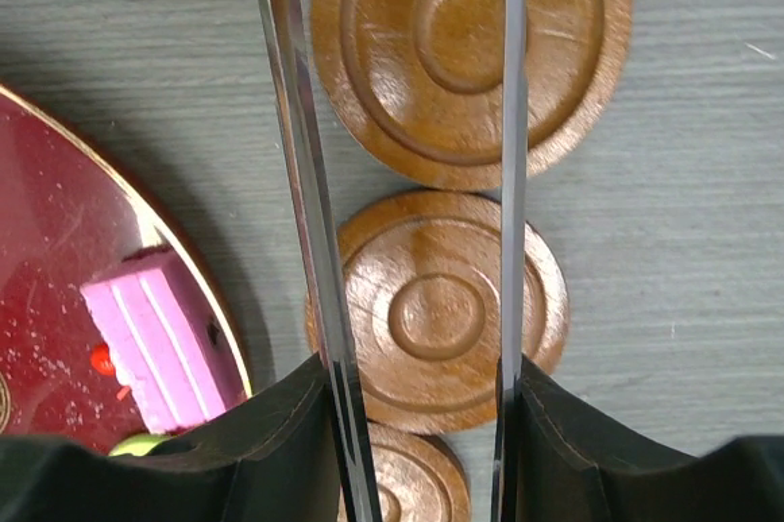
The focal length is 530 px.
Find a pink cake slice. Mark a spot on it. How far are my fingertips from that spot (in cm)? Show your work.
Where the fingertips would meet: at (423, 357), depth ≈ 14.9 cm
Pink cake slice: at (149, 306), depth ≈ 19.0 cm
Forward = object depth - fingertip depth = 19.0 - 14.9 = 4.1 cm
Right of the fingertips ≈ -10.0 cm
Down from the fingertips ≈ -1.3 cm
Distance = sqrt(forward^2 + right^2 + down^2) = sqrt(4.1^2 + (-10.0)^2 + (-1.3)^2) = 10.9 cm
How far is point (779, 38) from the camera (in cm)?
19.2
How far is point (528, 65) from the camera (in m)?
0.186
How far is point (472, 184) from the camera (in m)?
0.197
